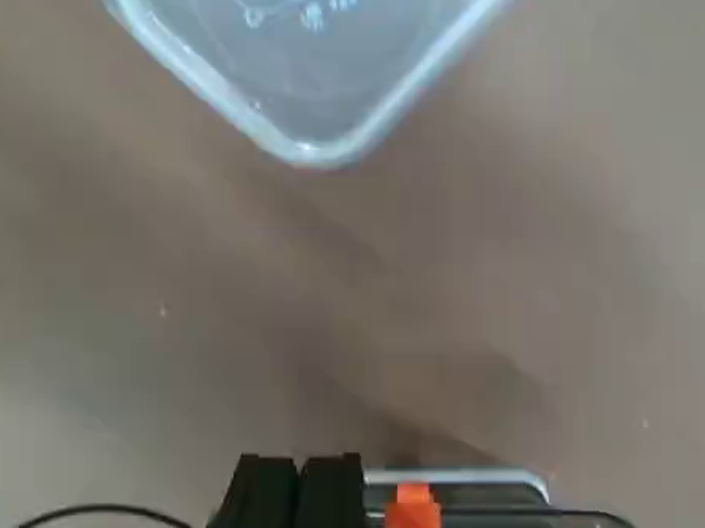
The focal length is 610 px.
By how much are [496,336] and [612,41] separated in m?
0.123

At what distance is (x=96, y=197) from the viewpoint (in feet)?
0.838

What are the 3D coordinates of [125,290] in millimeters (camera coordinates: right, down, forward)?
(-103, 12, 274)

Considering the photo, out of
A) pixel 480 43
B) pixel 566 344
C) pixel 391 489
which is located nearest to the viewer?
pixel 480 43

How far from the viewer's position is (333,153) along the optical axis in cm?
23.6

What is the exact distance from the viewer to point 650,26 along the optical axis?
21.1 cm

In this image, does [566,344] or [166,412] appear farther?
[166,412]

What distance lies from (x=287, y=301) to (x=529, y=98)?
12.8cm

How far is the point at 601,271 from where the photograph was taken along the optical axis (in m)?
0.250

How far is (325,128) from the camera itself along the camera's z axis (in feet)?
0.767

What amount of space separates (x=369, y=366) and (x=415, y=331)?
2.8 centimetres

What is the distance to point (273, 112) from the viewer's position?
0.233 metres

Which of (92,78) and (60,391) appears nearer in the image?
(92,78)

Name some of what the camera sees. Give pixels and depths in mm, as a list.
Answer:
- lid [317, 13]: 217 mm

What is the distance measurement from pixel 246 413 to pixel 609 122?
0.675 feet

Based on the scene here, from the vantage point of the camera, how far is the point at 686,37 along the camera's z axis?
211 millimetres

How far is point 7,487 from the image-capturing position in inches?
13.29

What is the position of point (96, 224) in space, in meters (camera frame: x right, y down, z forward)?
(-0.110, -0.017, 0.261)
